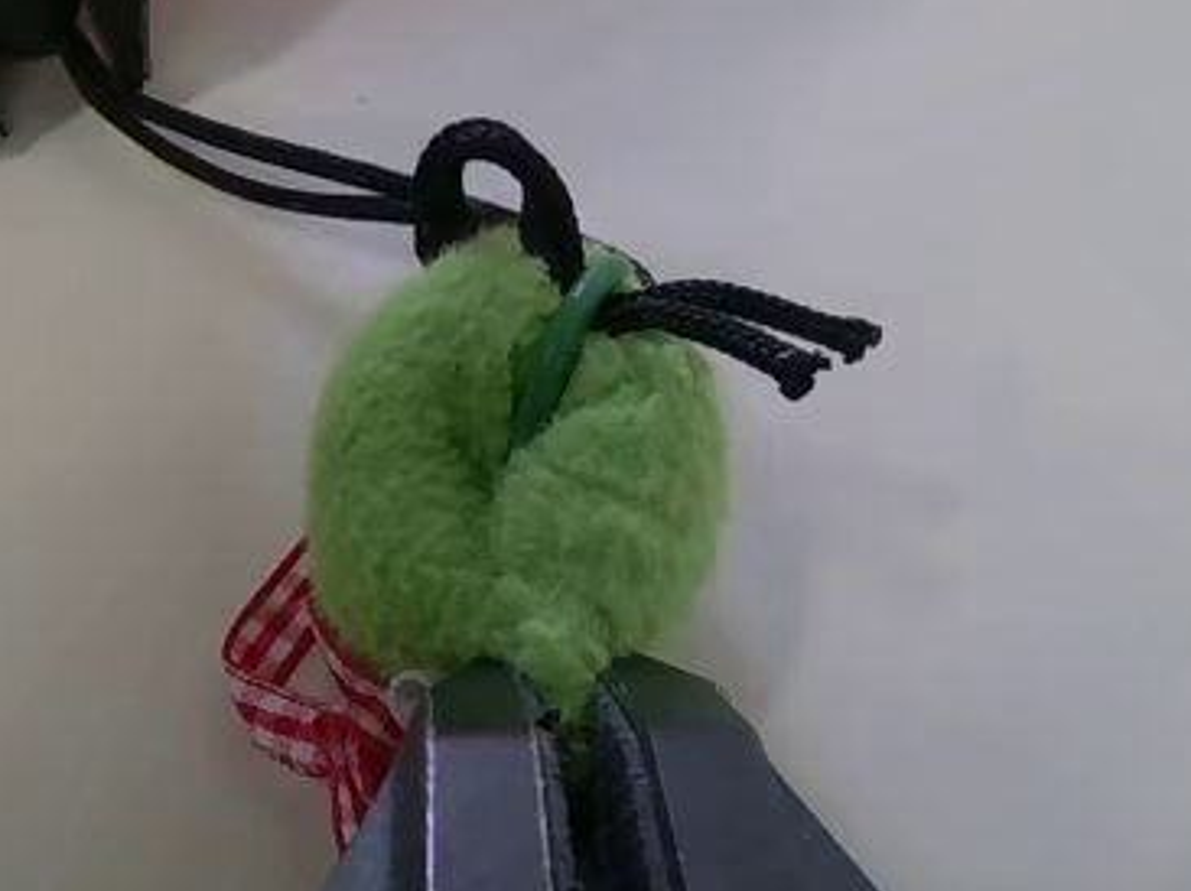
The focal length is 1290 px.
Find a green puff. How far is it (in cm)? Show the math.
Position in the image: (545, 557)
Endpoints: (333, 381), (689, 602)
Apparent size = sqrt((689 - 333)^2 + (602 - 381)^2) = 419 px
Actual size: about 3.3 cm
Depth = focal length * actual size / apparent size = 1290 * 3.3 / 419 = 10.2 cm
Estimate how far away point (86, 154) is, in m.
0.141
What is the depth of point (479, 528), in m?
0.097
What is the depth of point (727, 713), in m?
0.084
